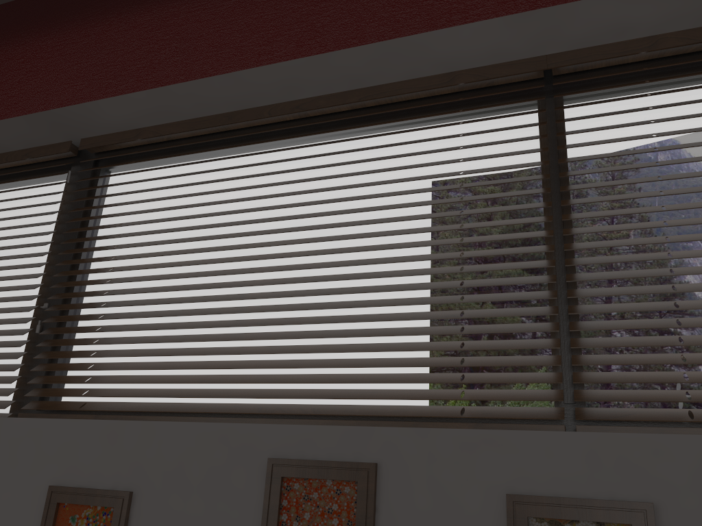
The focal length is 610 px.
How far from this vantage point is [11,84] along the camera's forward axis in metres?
1.92

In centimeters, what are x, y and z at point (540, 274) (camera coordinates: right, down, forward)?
(42, 3, 136)

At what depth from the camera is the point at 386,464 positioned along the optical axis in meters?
1.00

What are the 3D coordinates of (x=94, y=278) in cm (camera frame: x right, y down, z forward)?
(-78, 5, 184)

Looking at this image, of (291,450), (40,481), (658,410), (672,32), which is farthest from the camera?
(672,32)

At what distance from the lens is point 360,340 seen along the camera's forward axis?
146cm

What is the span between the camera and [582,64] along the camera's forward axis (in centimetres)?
144

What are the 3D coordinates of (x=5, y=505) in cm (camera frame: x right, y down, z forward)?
(-71, 50, 125)

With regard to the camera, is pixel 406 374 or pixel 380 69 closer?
pixel 406 374

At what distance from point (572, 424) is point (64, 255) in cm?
152

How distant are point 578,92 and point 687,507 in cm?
94

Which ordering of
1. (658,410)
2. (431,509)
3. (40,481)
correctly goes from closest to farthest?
1. (431,509)
2. (658,410)
3. (40,481)

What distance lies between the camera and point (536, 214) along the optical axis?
141 centimetres

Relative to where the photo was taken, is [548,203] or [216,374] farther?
[216,374]

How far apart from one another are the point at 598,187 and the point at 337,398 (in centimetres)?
73

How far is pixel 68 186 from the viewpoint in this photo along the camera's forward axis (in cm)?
197

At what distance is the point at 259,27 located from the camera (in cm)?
161

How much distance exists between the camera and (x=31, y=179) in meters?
1.99

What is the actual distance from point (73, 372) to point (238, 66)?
980 millimetres

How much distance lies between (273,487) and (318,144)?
906mm

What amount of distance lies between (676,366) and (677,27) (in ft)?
2.45

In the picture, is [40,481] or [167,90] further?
[167,90]

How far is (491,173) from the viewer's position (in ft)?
4.90
